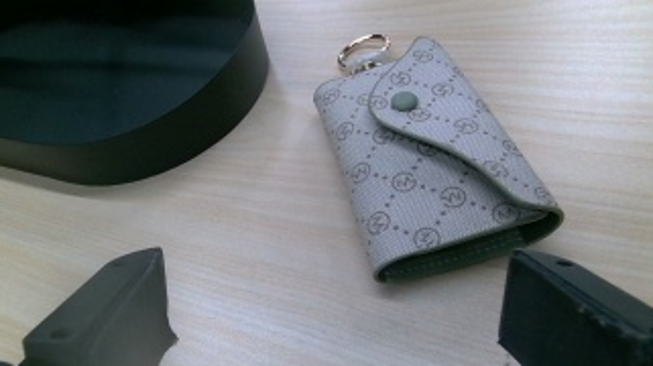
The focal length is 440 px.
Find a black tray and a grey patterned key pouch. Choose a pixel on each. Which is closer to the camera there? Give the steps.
Black tray: pixel (80, 92), depth ≈ 27.9 cm
Grey patterned key pouch: pixel (452, 198), depth ≈ 15.3 cm
Compare the depths: 15.3 < 27.9
Closer to the camera: grey patterned key pouch
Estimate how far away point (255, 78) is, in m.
0.233
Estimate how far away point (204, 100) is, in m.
0.207
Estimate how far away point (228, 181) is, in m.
0.209
